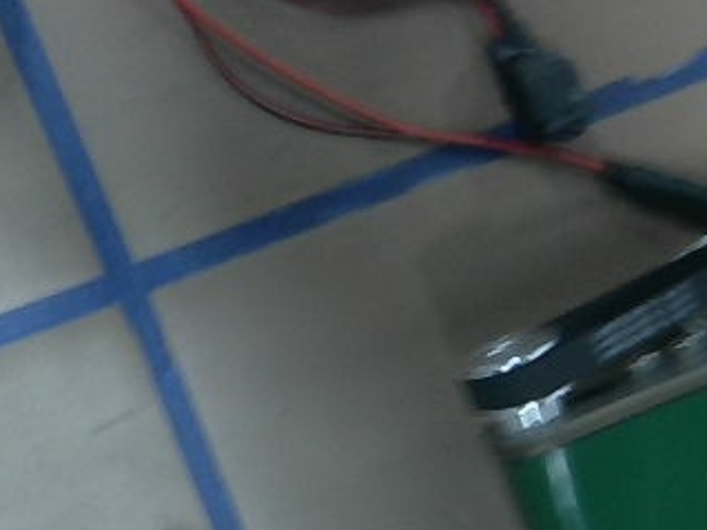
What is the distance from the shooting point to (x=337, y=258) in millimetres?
335

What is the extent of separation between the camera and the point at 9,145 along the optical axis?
315 millimetres

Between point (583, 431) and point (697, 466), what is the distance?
33mm

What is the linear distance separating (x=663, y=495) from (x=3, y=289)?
203mm

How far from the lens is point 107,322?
0.323 m

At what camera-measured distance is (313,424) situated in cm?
33.7

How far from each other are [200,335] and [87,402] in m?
0.043

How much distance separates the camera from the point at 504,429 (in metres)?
0.278

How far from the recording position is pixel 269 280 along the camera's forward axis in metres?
0.332

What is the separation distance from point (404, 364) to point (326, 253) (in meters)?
0.045

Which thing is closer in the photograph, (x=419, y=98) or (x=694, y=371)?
(x=694, y=371)

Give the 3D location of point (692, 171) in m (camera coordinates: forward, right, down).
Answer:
(0.356, 0.109, -0.029)

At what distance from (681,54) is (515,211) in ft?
0.238

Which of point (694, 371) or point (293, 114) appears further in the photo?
point (293, 114)

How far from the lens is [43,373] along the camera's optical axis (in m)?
0.320

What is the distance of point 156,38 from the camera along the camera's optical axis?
1.055 feet

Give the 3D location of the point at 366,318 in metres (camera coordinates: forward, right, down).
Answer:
(0.338, 0.004, 0.017)

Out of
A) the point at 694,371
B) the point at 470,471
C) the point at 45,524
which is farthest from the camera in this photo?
the point at 470,471

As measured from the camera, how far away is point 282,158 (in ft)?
1.084

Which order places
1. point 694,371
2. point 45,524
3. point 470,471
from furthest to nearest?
point 470,471 > point 45,524 > point 694,371

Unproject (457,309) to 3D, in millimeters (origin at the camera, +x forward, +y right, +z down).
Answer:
(343, 34, 15)

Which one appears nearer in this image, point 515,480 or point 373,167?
point 515,480

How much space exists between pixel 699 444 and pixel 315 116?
149 mm
